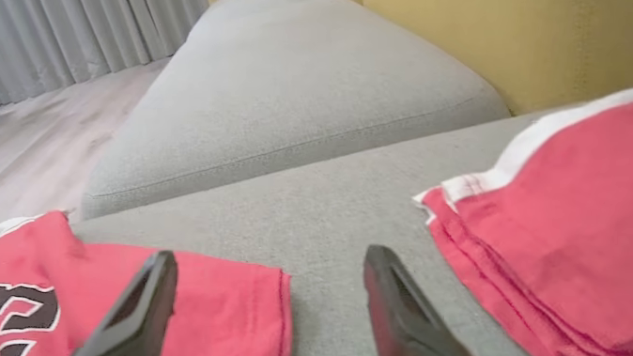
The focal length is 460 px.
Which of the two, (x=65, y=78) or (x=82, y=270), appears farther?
(x=65, y=78)

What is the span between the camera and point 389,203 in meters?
0.29

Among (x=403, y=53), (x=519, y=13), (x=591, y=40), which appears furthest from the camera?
(x=403, y=53)

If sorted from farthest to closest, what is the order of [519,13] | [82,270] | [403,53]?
[403,53]
[519,13]
[82,270]

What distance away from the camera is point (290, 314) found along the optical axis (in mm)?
216

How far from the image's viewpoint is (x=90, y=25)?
3.40 meters

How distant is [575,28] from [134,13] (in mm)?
3485

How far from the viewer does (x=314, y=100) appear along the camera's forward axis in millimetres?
603

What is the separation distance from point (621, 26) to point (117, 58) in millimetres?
3617

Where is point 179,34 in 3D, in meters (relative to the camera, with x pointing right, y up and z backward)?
(-1.028, 1.073, -3.516)

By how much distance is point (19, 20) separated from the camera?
10.841 ft

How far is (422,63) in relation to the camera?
657mm

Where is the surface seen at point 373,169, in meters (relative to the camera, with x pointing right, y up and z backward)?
(0.041, 0.005, -0.354)

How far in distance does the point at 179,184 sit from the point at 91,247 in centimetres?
26.3

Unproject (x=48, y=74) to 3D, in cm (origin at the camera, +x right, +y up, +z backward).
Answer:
(-207.7, 80.8, -348.6)

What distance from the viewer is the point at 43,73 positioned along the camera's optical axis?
3.47 m

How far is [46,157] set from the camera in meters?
1.96

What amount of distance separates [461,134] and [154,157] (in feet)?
1.22

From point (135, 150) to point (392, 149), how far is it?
37.0 cm

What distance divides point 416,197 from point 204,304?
14.0 cm

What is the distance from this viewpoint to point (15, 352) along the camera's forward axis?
214 millimetres

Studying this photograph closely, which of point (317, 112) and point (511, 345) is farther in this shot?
point (317, 112)
